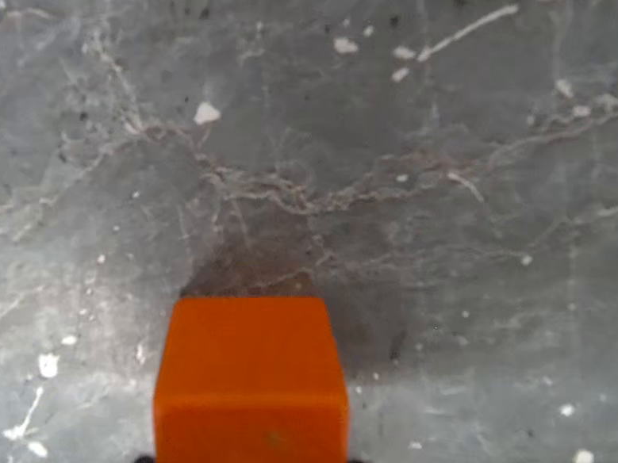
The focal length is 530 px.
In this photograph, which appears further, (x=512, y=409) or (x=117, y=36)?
(x=512, y=409)

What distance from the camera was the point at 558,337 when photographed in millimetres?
117

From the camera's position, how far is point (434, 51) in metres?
0.092

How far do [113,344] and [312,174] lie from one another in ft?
0.169

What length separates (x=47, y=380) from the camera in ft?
0.358

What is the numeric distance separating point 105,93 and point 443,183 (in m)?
0.063

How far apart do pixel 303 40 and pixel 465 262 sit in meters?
0.051

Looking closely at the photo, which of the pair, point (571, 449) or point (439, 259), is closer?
point (439, 259)

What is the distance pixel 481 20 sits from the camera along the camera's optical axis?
0.091 m

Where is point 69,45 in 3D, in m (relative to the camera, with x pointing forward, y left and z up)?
(0.085, 0.041, 0.030)

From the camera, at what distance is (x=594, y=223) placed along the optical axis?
108 millimetres

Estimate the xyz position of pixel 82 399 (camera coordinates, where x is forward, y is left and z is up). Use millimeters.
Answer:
(112, 48, -32)

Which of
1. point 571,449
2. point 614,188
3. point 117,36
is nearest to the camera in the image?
point 117,36

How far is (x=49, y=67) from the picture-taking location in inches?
3.39

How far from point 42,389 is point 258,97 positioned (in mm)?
72

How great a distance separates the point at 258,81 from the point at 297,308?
0.040 m

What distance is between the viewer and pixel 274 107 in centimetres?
9.3

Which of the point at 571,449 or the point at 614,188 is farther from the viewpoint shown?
the point at 571,449

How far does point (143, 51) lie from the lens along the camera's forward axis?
0.285 ft

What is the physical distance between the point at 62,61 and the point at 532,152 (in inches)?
3.36

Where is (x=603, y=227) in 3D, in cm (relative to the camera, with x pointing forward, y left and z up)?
(10.8, -5.6, 0.1)

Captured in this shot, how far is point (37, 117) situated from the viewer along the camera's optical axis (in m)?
0.089

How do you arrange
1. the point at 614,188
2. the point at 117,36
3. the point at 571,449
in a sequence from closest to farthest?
the point at 117,36 → the point at 614,188 → the point at 571,449
